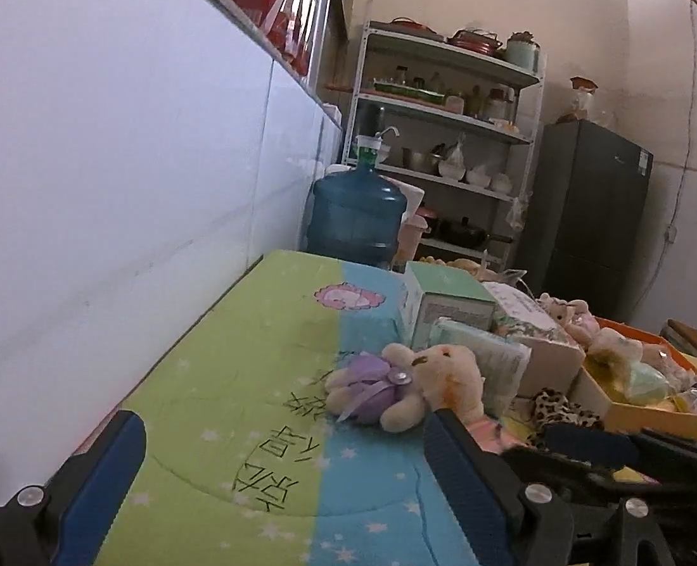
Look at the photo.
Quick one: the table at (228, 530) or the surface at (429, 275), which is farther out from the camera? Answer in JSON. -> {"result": "surface at (429, 275)"}
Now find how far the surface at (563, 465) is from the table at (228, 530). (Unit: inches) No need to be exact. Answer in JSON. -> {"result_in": 6}
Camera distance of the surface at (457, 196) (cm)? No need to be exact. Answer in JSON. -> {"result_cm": 220}
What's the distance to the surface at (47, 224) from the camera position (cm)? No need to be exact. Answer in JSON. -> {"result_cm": 12}
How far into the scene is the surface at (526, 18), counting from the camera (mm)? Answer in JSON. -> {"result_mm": 1889}
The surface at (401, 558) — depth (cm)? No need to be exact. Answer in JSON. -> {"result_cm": 14}
